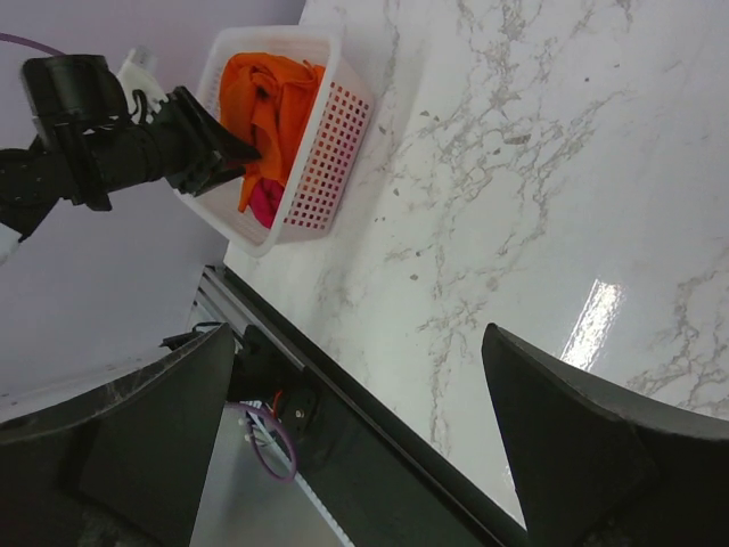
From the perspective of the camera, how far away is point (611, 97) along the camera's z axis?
0.353 metres

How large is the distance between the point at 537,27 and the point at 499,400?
0.402m

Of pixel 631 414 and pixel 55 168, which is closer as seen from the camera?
pixel 631 414

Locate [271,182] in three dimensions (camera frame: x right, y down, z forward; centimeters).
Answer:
(-12.3, -12.5, 60.5)

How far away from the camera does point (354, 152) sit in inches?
21.98

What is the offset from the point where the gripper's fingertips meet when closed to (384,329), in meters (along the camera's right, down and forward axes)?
(0.026, 0.041, 0.347)

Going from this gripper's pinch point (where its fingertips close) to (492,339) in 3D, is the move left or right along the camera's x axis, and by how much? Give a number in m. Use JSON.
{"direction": "right", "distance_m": 0.044}

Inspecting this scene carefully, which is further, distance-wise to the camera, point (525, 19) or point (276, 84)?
point (276, 84)

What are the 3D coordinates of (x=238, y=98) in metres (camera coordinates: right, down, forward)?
(-0.150, -0.213, 0.537)

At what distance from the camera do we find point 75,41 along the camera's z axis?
0.602m

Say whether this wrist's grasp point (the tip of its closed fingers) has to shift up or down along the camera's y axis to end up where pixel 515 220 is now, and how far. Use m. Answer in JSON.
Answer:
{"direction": "up", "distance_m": 0.069}

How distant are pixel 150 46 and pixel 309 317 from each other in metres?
0.471

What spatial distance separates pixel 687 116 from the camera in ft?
1.032

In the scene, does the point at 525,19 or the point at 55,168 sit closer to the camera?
the point at 55,168

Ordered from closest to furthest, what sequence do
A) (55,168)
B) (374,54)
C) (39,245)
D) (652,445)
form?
(652,445) → (55,168) → (374,54) → (39,245)

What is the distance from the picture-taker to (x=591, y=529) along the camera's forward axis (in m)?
0.081

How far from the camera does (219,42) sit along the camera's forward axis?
2.216ft

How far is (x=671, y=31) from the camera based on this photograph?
329 millimetres

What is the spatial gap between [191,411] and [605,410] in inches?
3.71

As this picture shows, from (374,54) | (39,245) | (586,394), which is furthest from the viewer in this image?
(39,245)

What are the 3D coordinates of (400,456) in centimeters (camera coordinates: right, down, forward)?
(3.9, 18.8, 45.8)

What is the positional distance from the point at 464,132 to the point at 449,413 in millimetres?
279

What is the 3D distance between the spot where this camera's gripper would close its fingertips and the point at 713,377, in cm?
27.0

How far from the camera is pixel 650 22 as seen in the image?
1.116 ft

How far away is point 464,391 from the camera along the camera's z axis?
413 mm

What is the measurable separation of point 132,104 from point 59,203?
0.290 m
